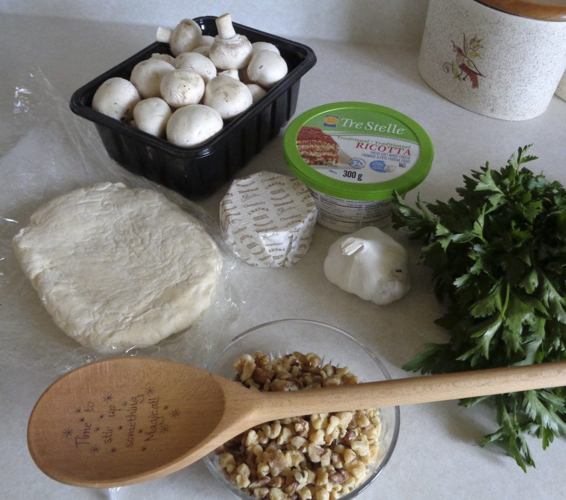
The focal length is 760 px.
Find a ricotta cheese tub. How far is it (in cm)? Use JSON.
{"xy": [356, 161], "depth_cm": 59.3}
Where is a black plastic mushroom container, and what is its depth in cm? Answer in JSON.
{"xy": [217, 148], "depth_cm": 56.8}
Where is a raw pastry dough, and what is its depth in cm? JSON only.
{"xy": [119, 265], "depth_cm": 54.6}
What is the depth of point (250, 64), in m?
0.618
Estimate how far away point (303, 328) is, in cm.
53.3
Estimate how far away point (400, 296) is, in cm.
55.6
